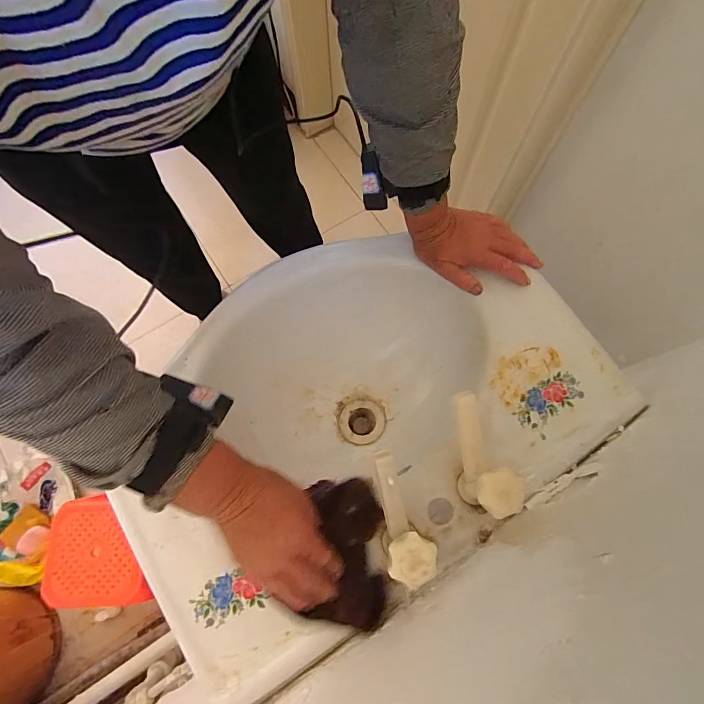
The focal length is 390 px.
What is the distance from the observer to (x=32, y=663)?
3.019ft

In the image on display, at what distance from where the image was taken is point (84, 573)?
2.755 ft

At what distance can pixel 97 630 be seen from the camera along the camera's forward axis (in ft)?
3.38

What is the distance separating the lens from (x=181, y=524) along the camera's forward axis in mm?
437

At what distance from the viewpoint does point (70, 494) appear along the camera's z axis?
108.8 centimetres

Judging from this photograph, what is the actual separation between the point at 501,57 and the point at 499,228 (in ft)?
1.34

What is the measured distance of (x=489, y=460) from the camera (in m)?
0.43

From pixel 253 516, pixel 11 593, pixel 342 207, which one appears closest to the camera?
pixel 253 516

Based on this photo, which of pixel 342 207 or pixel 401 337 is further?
pixel 342 207

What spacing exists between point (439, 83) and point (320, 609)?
1.638 ft

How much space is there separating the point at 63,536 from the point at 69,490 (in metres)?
0.27

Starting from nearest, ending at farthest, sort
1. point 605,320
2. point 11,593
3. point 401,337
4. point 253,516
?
point 253,516
point 401,337
point 605,320
point 11,593

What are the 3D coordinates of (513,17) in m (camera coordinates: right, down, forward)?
(0.264, -0.542, 0.658)

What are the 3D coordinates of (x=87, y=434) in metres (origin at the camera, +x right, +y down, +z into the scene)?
(-0.188, 0.060, 0.285)

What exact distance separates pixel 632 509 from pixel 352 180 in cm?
124.7

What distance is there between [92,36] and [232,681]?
20.68 inches

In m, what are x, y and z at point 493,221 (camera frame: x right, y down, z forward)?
(0.185, -0.168, 0.514)

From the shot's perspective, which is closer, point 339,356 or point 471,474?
point 471,474

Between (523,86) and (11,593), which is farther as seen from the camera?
(11,593)

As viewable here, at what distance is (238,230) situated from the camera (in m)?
1.31

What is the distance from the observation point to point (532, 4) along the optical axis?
62.7 centimetres

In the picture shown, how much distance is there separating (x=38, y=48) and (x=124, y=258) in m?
0.62

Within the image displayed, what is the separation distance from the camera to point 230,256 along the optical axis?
1.31 meters
